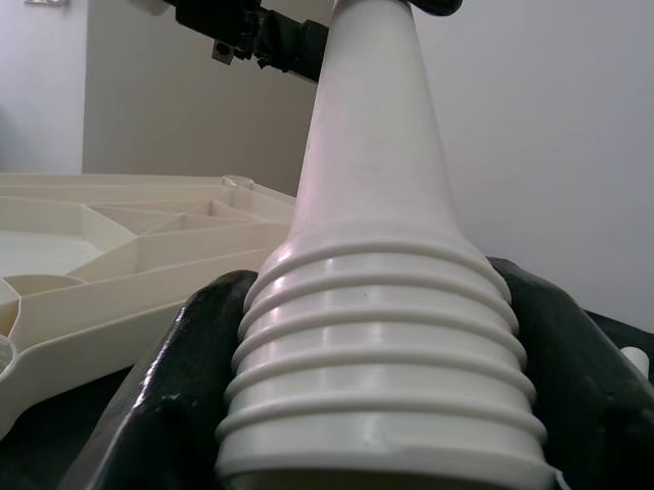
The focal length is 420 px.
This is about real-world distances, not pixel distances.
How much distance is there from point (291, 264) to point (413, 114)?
45mm

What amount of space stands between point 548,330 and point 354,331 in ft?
0.104

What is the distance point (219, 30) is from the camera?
169mm

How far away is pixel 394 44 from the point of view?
0.109m

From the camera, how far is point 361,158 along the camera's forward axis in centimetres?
7.7

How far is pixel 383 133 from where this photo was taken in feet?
0.267

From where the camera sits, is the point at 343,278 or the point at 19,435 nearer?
the point at 343,278

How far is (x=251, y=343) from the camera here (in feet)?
0.203

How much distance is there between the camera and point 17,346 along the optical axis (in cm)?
19.2

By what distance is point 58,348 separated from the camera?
20.9 centimetres

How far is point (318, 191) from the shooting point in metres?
0.077

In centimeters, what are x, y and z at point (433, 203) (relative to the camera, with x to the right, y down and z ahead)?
(1.9, -0.6, 7.3)

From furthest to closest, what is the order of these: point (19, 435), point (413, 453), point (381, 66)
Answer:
1. point (19, 435)
2. point (381, 66)
3. point (413, 453)

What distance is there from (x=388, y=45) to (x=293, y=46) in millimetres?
77

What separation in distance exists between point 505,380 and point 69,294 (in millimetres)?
225

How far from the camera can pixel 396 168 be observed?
0.075m

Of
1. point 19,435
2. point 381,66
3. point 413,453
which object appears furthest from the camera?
point 19,435

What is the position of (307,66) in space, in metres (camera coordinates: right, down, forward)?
(-0.008, -0.073, 0.176)

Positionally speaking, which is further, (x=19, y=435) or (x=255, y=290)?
(x=19, y=435)

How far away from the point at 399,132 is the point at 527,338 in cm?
4.4

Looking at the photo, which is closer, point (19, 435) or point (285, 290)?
point (285, 290)

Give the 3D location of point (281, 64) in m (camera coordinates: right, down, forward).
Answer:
(-0.019, -0.075, 0.178)

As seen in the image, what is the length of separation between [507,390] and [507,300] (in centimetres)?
1.6
